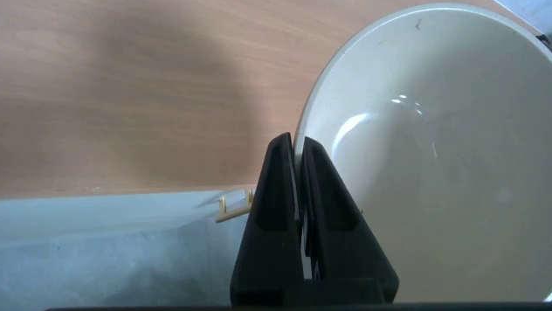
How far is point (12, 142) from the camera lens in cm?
14.8

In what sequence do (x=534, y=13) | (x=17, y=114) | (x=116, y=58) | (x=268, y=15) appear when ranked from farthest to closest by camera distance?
(x=534, y=13)
(x=268, y=15)
(x=116, y=58)
(x=17, y=114)

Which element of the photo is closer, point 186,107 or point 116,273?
point 186,107

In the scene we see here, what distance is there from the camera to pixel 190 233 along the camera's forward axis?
3.056ft

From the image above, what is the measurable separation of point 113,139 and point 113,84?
0.129 feet

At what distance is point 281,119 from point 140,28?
131 mm

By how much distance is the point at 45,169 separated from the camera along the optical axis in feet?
0.499

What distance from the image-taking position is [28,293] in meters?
0.688

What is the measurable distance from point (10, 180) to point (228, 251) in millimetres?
897

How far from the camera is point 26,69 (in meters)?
0.163

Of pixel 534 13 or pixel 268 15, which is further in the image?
pixel 534 13

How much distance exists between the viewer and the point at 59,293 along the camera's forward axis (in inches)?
28.28

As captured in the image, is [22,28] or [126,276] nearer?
[22,28]

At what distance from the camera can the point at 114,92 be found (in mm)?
185

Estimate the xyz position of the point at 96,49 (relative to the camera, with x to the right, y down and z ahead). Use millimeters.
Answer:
(-120, -71, 189)

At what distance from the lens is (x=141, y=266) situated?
32.79 inches

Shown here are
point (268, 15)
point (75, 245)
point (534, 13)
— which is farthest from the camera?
point (534, 13)

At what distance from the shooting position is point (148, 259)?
0.846 meters

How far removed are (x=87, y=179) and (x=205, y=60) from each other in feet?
0.418

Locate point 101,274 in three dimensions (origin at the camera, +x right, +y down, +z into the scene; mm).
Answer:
(-484, 332, 775)

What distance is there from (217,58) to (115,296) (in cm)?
82.2

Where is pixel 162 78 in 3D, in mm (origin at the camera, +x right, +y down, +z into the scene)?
(-83, -57, 208)

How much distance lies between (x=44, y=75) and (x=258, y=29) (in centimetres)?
18.2
